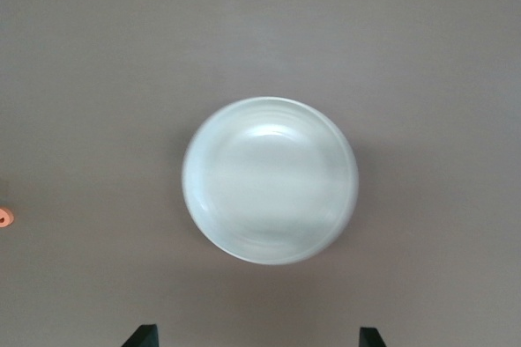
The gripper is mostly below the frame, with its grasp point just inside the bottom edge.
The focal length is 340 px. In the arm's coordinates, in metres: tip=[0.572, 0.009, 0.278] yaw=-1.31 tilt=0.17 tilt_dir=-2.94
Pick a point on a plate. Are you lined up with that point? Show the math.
Plate: pixel (271, 177)
Where the gripper would land: (275, 198)
Offset right in the picture ≈ -0.004 m
Offset up in the picture ≈ 0.026 m
Picture right, in the arm's axes = (cos(yaw), sin(yaw)) = (cos(-1.31), sin(-1.31)) = (0.258, -0.966)
Picture up, in the arm's axes = (-sin(yaw), cos(yaw)) = (0.966, 0.258)
Move = offset right * picture right + offset up * picture up = -0.004 * (0.258, -0.966) + 0.026 * (0.966, 0.258) = (0.024, 0.011) m
Target = tip + move = (0.572, 0.009) + (0.024, 0.011) = (0.596, 0.020) m
Length of the move = sqrt(0.024^2 + 0.011^2) = 0.026 m
Lined up (within 0.02 m)? 0.026 >= 0.02, so no
